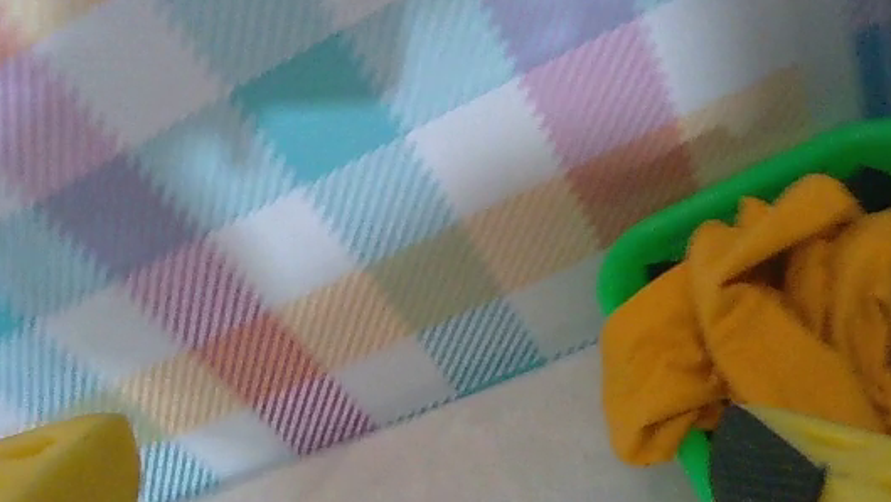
(1) How far away from the fingertips is the orange cloth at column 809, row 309?
Solution: 36.1 centimeters
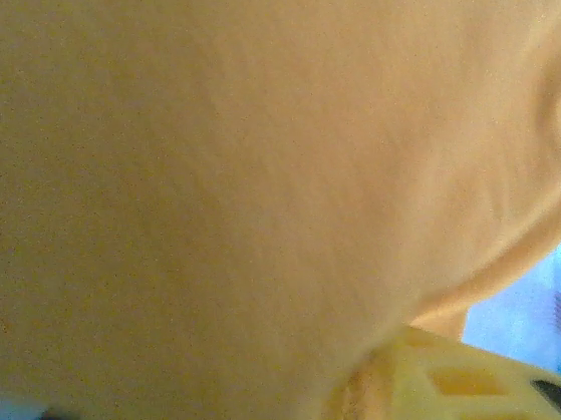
(2) How far away from the fingertips is the orange cloth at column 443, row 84?
Solution: 7.3 centimeters
